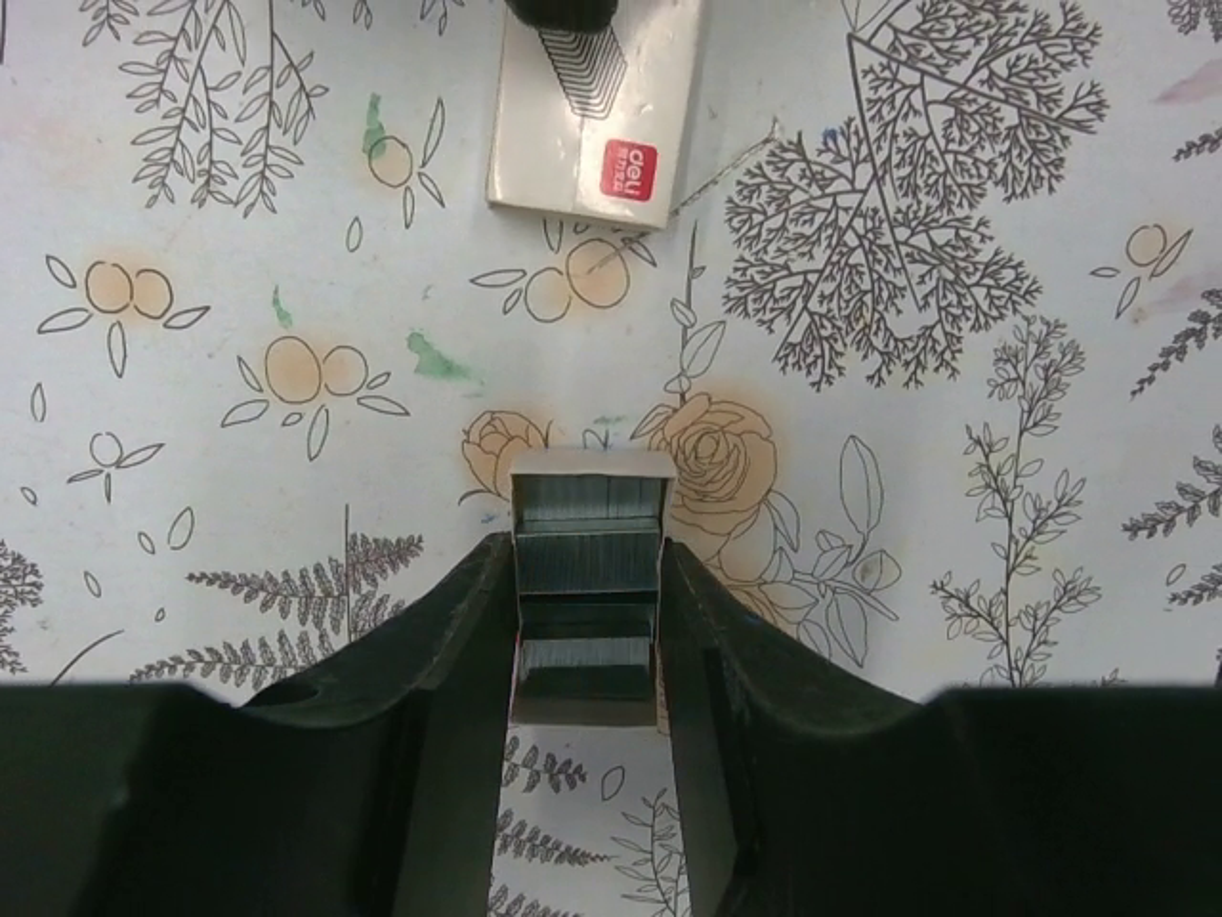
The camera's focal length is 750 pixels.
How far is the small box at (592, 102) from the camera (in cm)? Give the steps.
Physical size ~ 3.0 cm
Opposite edges: (499, 88), (685, 116)
Apparent size = sqrt((685 - 499)**2 + (116 - 88)**2) = 188 px
Distance from the camera = focal length * physical size / apparent size = 750 * 3.0 / 188 = 12.0 cm
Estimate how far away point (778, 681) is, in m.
0.079
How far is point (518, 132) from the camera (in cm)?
11.7
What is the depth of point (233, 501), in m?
0.149
